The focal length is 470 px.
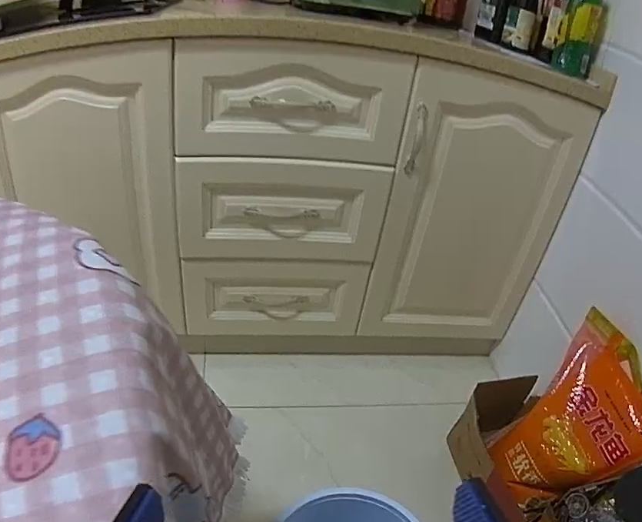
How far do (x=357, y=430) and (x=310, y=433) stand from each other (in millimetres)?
109

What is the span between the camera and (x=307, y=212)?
923mm

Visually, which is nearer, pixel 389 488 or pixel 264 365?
pixel 389 488

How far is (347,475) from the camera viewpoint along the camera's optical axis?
918 mm

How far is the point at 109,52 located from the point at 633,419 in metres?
1.088

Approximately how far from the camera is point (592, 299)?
869 millimetres

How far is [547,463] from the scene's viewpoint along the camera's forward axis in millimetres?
759

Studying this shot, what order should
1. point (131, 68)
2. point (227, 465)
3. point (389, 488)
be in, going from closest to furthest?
point (227, 465)
point (131, 68)
point (389, 488)

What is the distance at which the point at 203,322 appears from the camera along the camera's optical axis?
1063 mm

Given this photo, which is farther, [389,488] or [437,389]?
[437,389]

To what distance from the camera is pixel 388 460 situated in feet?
3.160

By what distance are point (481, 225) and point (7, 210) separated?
893 millimetres

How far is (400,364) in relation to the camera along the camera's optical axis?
1199 millimetres

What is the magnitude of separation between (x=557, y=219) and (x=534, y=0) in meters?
0.504

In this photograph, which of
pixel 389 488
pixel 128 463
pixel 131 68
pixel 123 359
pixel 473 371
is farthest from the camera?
pixel 473 371

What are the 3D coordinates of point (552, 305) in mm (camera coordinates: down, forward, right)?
(80, 1001, 533)

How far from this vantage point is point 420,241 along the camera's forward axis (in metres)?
0.995

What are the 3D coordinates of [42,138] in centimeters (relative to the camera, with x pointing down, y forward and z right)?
(-25.1, 74.3, -49.6)

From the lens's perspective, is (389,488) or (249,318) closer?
(389,488)

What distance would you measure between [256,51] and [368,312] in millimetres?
637

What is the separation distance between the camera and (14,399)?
173 mm

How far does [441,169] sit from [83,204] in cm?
69.2

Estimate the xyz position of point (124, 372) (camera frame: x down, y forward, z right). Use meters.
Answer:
(0.047, 0.195, -0.089)
